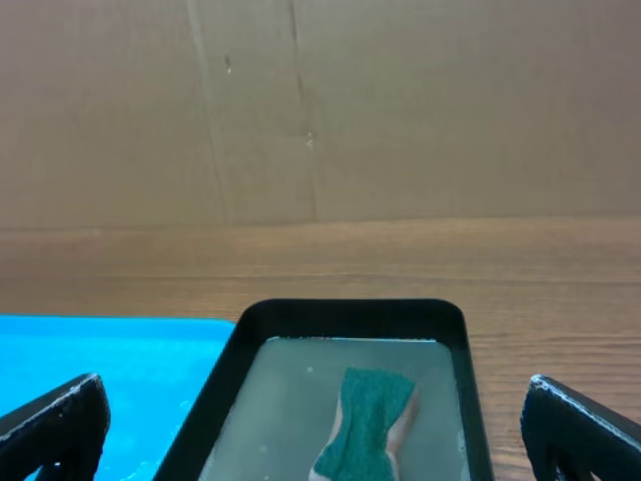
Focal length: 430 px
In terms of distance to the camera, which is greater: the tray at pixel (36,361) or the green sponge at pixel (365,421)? The tray.
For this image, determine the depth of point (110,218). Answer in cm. 74 centimetres.
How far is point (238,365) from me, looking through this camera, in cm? 36 centimetres.
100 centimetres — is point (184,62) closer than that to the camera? Yes.
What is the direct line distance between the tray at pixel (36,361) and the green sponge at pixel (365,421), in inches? 13 inches.
